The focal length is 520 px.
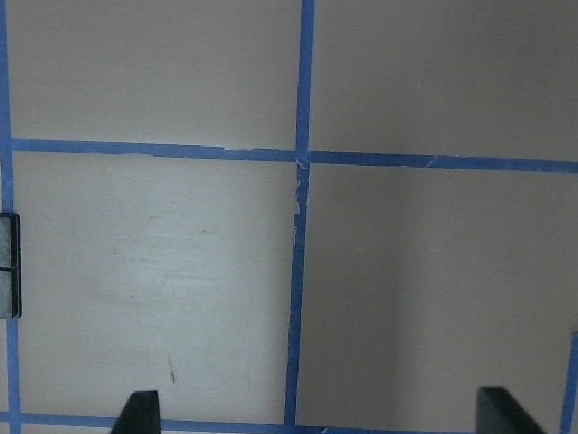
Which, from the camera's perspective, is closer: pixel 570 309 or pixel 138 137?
pixel 138 137

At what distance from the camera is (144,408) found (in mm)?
133

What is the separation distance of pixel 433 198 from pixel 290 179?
118 mm

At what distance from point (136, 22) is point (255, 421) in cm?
34.6

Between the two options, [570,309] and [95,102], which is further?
[570,309]

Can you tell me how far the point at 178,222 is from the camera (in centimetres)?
42.5

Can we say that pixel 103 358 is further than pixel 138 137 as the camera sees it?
Yes

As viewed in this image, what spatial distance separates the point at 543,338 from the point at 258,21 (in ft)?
1.158

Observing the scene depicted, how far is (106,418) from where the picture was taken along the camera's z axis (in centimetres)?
45.3

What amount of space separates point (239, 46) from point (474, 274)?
0.876 feet

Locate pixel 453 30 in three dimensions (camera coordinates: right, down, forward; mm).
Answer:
(127, -144, 405)

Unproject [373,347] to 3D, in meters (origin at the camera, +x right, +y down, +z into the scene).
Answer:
(0.072, 0.111, 0.446)

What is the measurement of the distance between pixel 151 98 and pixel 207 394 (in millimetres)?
255

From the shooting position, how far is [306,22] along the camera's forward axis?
40.2cm

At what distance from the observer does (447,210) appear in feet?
1.403

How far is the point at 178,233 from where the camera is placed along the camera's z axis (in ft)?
1.401

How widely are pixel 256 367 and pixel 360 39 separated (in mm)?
284

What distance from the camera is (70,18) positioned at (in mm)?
398

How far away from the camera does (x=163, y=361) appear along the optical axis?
445 millimetres

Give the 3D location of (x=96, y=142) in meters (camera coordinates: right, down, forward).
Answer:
(-0.155, -0.060, 0.414)

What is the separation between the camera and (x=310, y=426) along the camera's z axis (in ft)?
1.499
